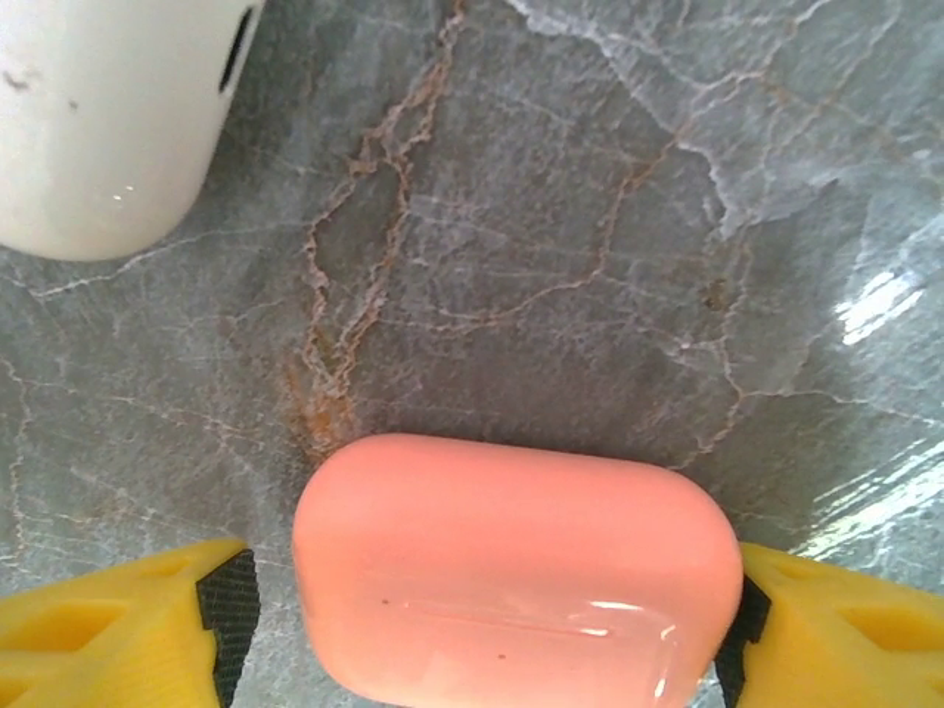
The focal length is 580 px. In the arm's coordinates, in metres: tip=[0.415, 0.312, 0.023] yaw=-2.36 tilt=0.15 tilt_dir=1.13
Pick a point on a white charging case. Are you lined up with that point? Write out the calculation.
White charging case: pixel (103, 118)
Spot straight below the gripper: (480, 566)
Error right in the image ≈ -0.031 m
Error up in the image ≈ 0.069 m
Image right, in the arm's axes = (cos(yaw), sin(yaw)) = (cos(-2.36), sin(-2.36)) = (-0.710, -0.704)
Image up, in the arm's axes = (-sin(yaw), cos(yaw)) = (0.704, -0.710)
Move = error right × image right + error up × image up = -0.031 × (-0.710, -0.704) + 0.069 × (0.704, -0.710) = (0.071, -0.027) m
Goal = tip + move = (0.415, 0.312) + (0.071, -0.027) = (0.486, 0.285) m
Length of the move = √(0.071² + (-0.027)²) = 0.076 m
Lined up (within 0.02 m)? 0.076 ≥ 0.02, so no
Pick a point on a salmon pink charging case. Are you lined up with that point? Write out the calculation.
Salmon pink charging case: pixel (516, 568)
Spot straight below the gripper: (480, 566)
Error right in the image ≈ 0.007 m
Error up in the image ≈ 0.018 m
Image right, in the arm's axes = (cos(yaw), sin(yaw)) = (cos(-2.36), sin(-2.36)) = (-0.710, -0.704)
Image up, in the arm's axes = (-sin(yaw), cos(yaw)) = (0.704, -0.710)
Move = error right × image right + error up × image up = 0.007 × (-0.710, -0.704) + 0.018 × (0.704, -0.710) = (0.008, -0.018) m
Goal = tip + move = (0.415, 0.312) + (0.008, -0.018) = (0.423, 0.294) m
Length of the move = √(0.008² + (-0.018)²) = 0.01970 m
Lined up (within 0.02 m)? 0.01970 < 0.02, so yes
